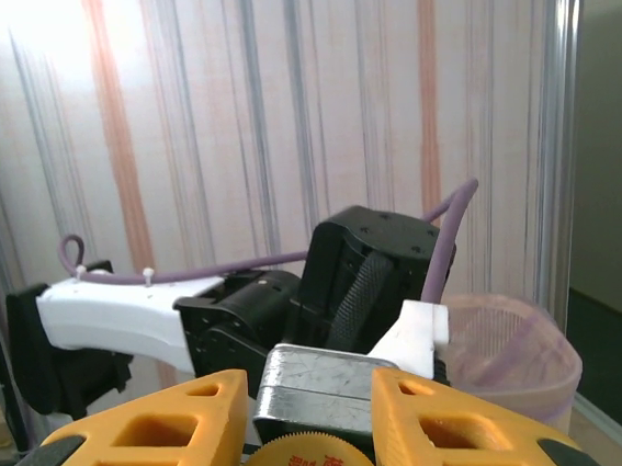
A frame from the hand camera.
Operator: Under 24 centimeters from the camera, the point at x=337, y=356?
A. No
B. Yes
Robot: B. Yes
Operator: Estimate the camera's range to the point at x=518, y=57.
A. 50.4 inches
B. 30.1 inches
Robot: B. 30.1 inches
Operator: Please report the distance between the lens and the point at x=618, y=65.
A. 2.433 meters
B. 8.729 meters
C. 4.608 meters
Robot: A. 2.433 meters
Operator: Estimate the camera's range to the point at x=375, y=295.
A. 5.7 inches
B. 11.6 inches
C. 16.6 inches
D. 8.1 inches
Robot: D. 8.1 inches
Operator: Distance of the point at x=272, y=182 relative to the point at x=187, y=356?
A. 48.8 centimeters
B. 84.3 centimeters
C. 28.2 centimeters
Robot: A. 48.8 centimeters
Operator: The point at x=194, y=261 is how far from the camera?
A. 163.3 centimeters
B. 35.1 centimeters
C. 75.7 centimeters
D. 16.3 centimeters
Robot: C. 75.7 centimeters
